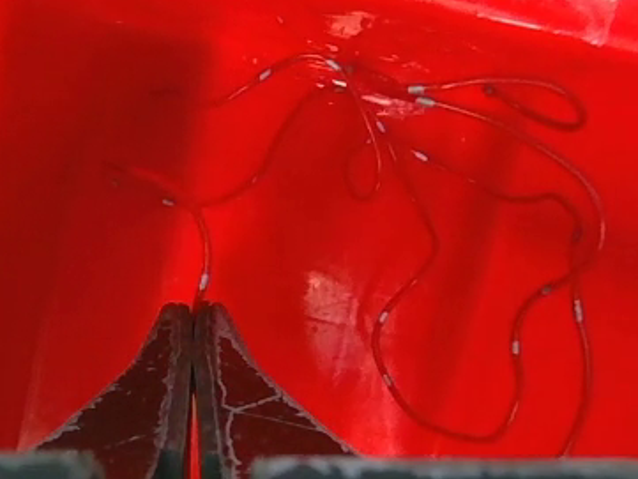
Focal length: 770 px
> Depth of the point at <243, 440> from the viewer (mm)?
Its depth is about 82 mm.
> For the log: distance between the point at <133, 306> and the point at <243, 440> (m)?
Around 0.096 m.
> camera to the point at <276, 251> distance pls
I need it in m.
It's about 0.174 m away.
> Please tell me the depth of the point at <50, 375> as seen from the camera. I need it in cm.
Maybe 17.0 cm.
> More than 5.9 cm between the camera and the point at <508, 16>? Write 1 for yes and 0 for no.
1
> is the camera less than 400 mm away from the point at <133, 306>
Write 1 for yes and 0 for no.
1
